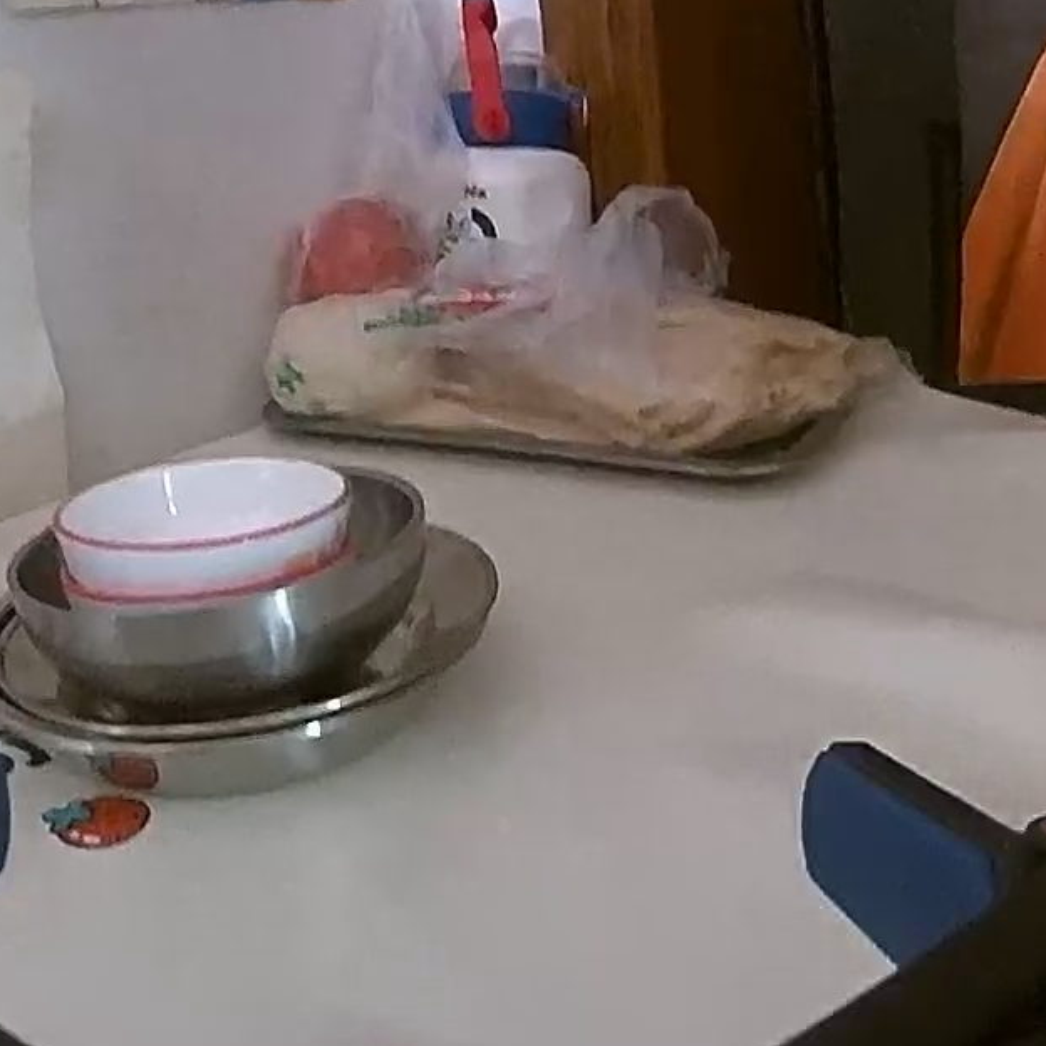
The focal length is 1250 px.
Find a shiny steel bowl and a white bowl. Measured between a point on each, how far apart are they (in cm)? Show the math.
Shiny steel bowl: at (274, 644), depth ≈ 32.7 cm
White bowl: at (153, 538), depth ≈ 35.6 cm
Difference in the image plane ≈ 4.6 cm
Depth difference = 35.6 − 32.7 = 2.9 cm
Straight-line distance = √(difference in the image plane² + depth difference²) = √(4.6² + 2.9²) = 5.4 cm
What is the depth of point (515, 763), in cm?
33.8
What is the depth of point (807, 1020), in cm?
22.7
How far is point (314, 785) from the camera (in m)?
0.338
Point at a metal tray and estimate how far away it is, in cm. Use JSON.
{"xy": [758, 461], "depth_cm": 51.3}
